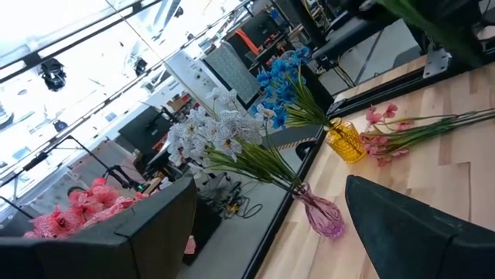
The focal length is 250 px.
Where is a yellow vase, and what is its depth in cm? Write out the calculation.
Position in the image: (343, 140)
Endpoints: (331, 125), (362, 157)
Size in the image = √((362 − 331)² + (157 − 125)²) = 45 px
Real size ≈ 10.2 cm
Depth = focal length × real size ÷ size in the image = 250 × 10.2 ÷ 45 = 56.7 cm
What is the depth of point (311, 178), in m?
0.66
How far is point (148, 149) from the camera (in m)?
3.20
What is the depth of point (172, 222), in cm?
8.0
